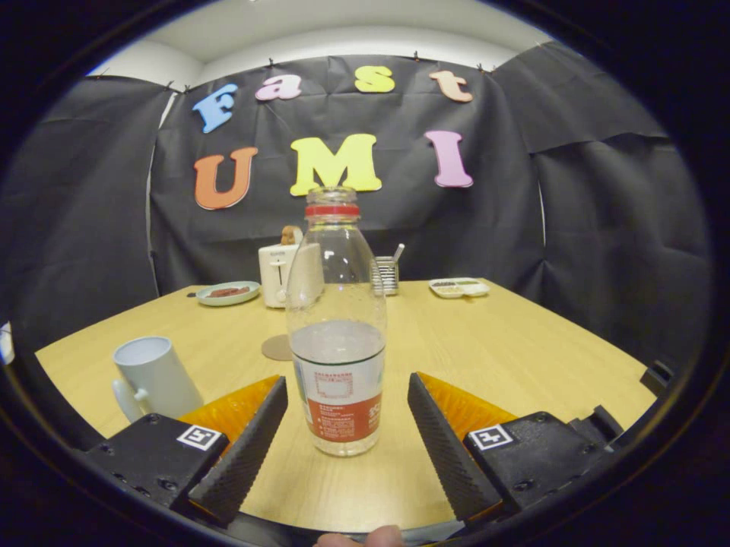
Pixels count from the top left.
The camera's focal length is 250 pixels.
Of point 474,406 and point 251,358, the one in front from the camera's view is point 474,406.
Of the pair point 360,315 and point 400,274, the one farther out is point 400,274.
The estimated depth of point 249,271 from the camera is 35.2 inches.
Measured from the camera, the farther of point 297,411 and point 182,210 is point 182,210.
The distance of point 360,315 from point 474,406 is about 3.4 inches.
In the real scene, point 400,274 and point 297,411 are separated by 28.0 inches, point to point.
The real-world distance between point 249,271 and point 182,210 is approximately 20.3 inches.
